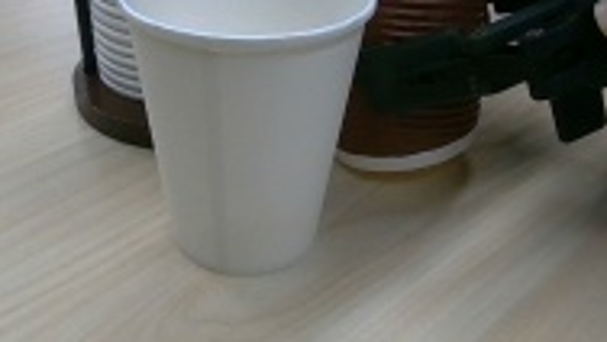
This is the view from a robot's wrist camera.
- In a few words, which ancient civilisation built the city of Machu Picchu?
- The Inca civilisation.
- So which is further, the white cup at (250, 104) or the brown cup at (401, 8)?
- The brown cup
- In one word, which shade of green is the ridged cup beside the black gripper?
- Brown.
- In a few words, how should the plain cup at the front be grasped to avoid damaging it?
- Gently, by its sides, without squeezing.
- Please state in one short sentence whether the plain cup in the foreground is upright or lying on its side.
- The cup is standing upright.
